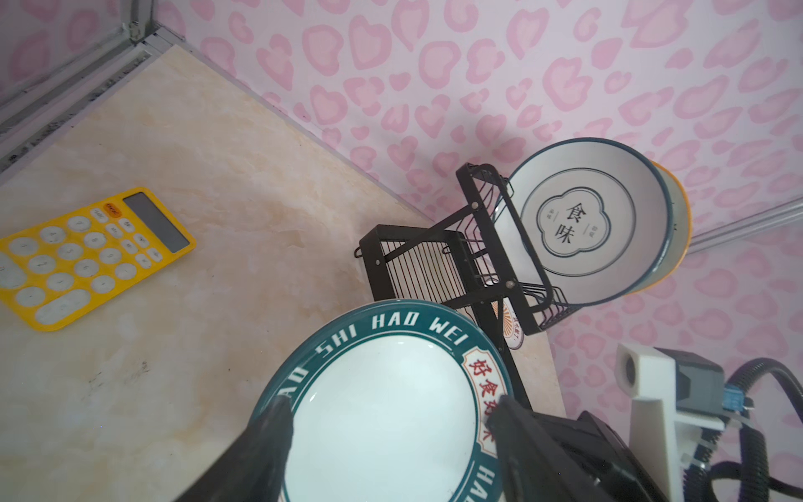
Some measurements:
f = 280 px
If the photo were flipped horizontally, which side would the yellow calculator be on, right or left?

right

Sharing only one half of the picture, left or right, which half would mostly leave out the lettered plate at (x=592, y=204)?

left

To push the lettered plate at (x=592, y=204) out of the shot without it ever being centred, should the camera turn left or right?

left

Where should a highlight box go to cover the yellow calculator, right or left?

left

